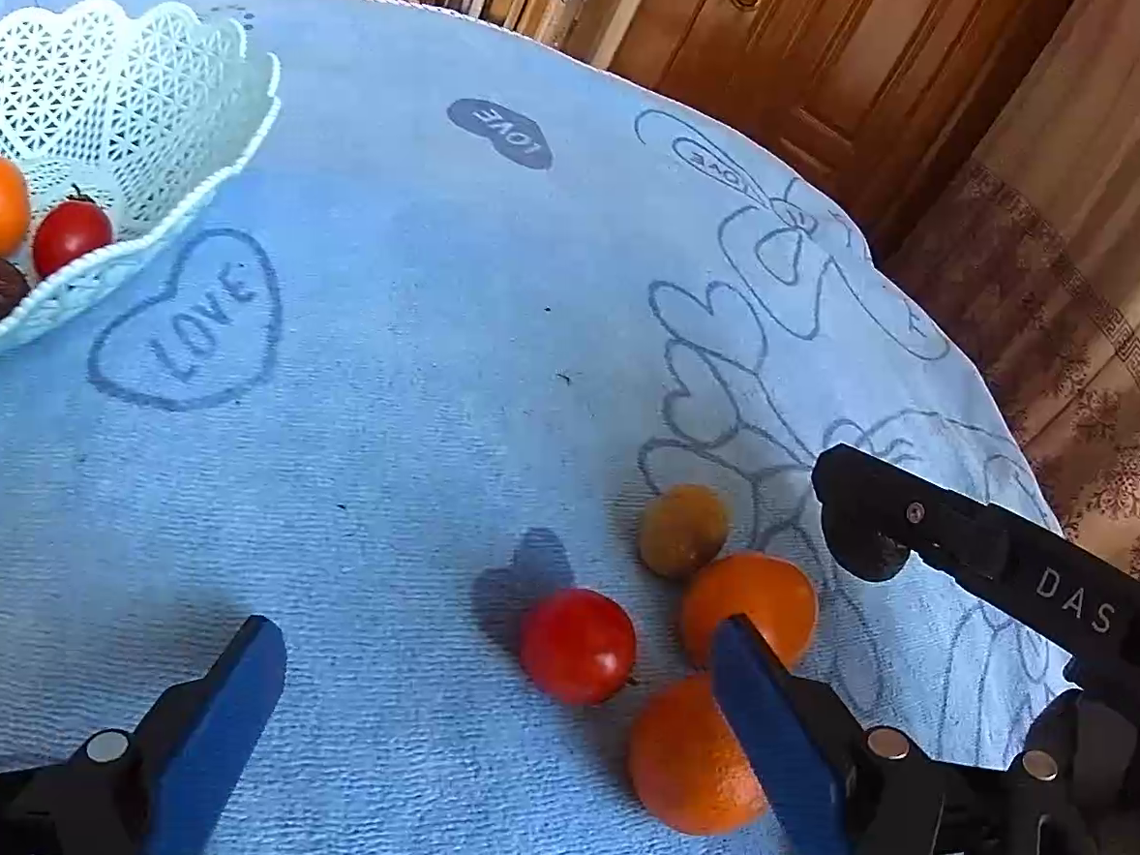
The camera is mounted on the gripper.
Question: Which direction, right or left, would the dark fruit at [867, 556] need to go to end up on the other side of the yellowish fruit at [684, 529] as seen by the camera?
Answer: left

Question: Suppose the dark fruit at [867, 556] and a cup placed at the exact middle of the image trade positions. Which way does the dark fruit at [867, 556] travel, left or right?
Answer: left

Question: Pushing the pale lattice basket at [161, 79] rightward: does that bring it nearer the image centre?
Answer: yes

